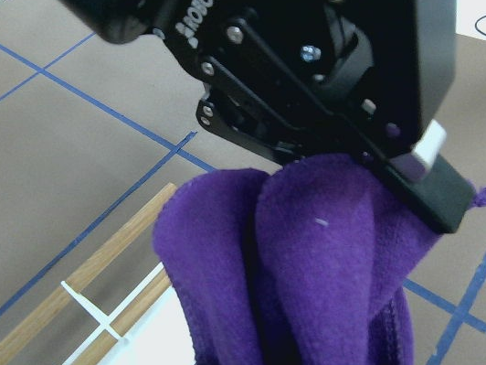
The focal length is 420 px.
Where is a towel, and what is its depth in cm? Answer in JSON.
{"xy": [288, 263], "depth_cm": 12.2}
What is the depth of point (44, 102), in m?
0.75
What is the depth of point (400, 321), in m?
0.15
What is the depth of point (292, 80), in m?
0.13
